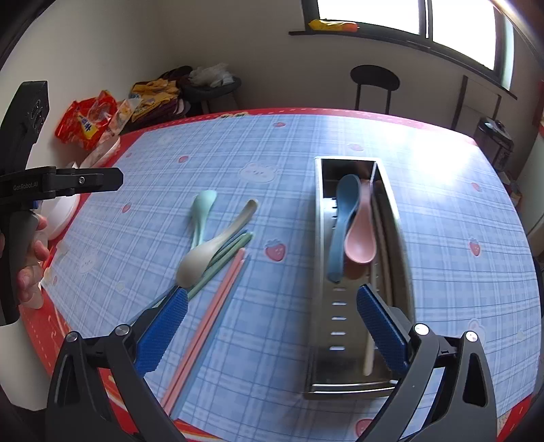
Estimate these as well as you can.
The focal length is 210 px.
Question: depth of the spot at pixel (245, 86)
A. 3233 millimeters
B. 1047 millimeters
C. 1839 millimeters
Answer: B

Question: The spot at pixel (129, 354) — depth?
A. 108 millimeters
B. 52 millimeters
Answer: B

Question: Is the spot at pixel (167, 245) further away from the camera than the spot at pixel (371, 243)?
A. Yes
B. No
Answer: A

